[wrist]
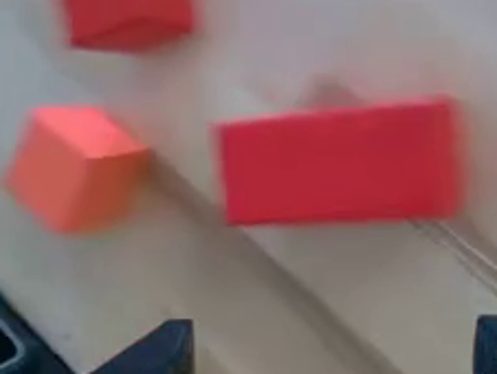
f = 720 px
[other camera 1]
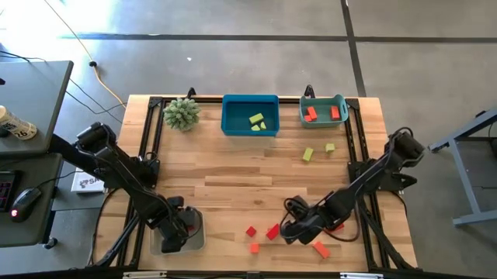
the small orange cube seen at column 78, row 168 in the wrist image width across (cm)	4.3
